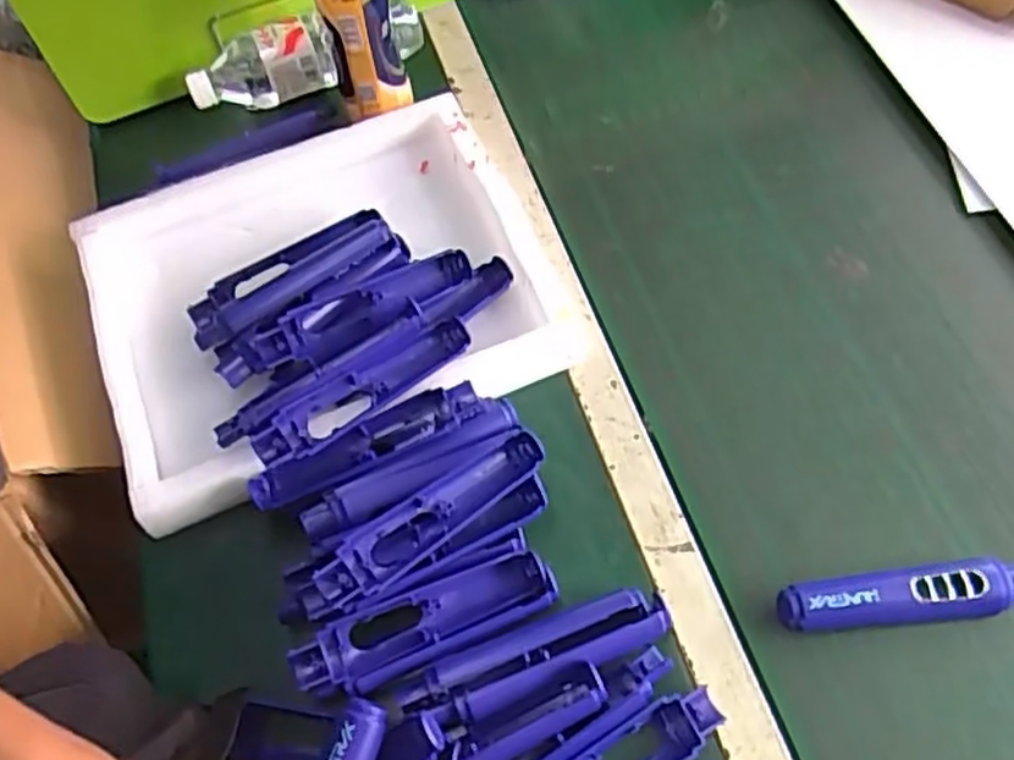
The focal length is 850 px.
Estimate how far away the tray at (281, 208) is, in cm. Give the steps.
Opposite edges: (105, 390), (530, 220)
Physical span ≈ 37.9 cm
Span in pixels = √((530 - 105)² + (390 - 220)²) = 458 px
Depth = focal length · physical span / span in pixels = 850 · 37.9 / 458 = 70.3 cm
